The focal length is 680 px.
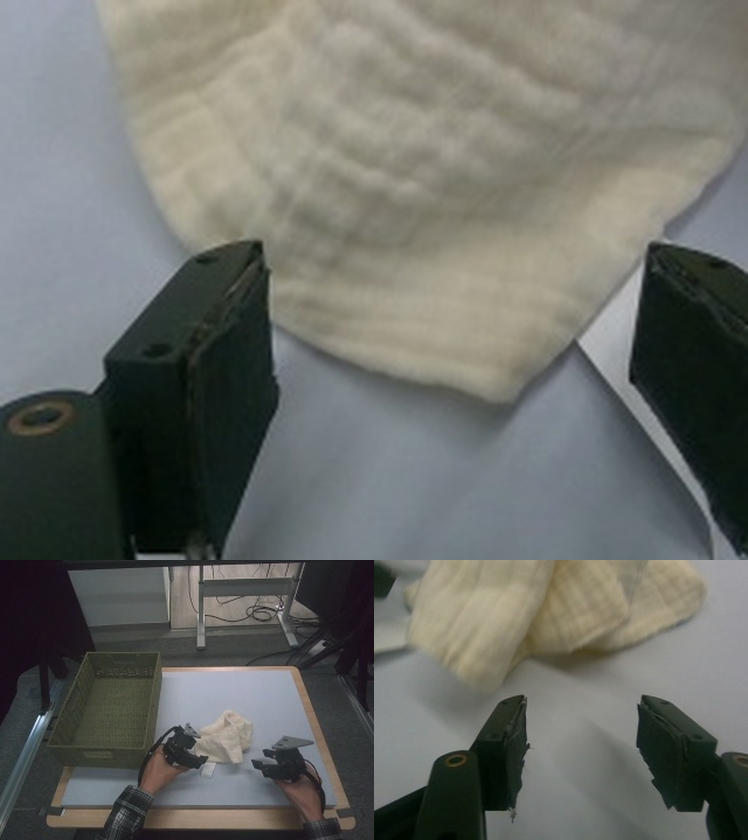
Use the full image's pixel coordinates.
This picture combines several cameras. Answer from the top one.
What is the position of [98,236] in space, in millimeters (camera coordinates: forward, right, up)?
(135, -53, 8)

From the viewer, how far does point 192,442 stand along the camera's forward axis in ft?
0.241

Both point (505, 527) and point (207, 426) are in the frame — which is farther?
point (505, 527)

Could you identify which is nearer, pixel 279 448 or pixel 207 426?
pixel 207 426

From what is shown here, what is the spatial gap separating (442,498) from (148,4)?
0.371 ft

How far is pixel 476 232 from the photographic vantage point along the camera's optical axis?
0.440 ft

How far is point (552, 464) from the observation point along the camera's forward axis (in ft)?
0.401

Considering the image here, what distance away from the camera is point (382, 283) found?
0.432 feet

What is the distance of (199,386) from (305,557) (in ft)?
0.179

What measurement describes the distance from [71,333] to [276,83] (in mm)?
62

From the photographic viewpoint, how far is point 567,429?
0.124 meters

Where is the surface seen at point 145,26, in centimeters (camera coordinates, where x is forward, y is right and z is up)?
(14.1, -4.6, 5.1)

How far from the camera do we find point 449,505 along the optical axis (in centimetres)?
11.9

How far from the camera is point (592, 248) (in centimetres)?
13.3

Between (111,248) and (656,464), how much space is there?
0.112 m

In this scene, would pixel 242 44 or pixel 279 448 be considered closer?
pixel 279 448

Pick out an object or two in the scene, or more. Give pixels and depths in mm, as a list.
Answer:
- cloth (451,170): 130 mm

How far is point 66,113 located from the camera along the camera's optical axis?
0.144 m
